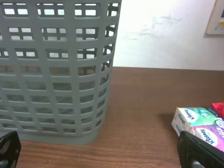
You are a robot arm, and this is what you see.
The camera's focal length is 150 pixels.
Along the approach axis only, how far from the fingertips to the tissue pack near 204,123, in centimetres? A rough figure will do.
14cm
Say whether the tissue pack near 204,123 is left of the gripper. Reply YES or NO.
NO
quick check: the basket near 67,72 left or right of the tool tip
Left
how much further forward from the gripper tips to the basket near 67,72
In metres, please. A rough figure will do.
0.11m
